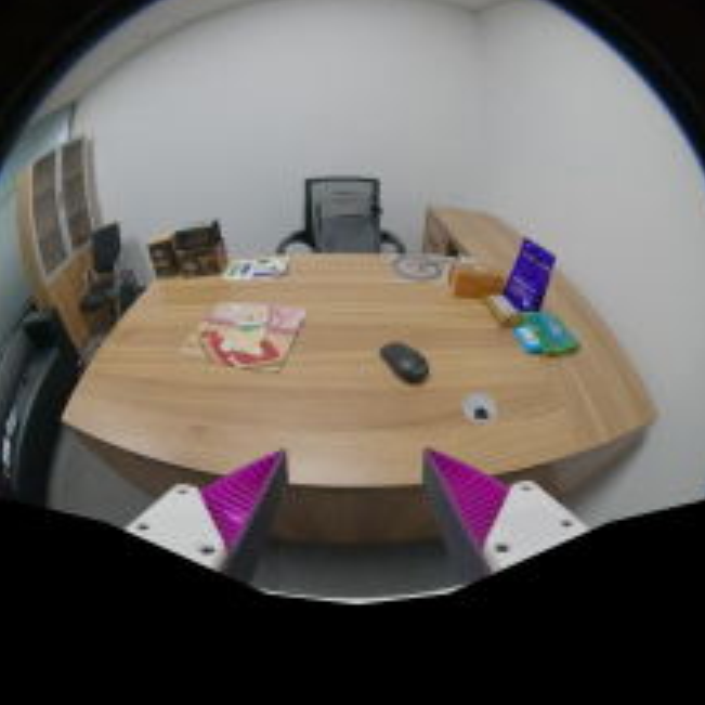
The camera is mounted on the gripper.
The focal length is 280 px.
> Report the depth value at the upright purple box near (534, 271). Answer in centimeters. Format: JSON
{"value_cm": 62.9}
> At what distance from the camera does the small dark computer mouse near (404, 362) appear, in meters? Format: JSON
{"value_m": 0.518}
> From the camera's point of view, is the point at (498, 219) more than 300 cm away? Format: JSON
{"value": false}
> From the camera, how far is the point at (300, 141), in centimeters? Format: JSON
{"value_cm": 144.9}
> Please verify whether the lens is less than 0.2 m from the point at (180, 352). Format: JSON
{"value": false}
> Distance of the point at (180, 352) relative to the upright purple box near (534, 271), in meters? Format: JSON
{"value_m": 0.911}
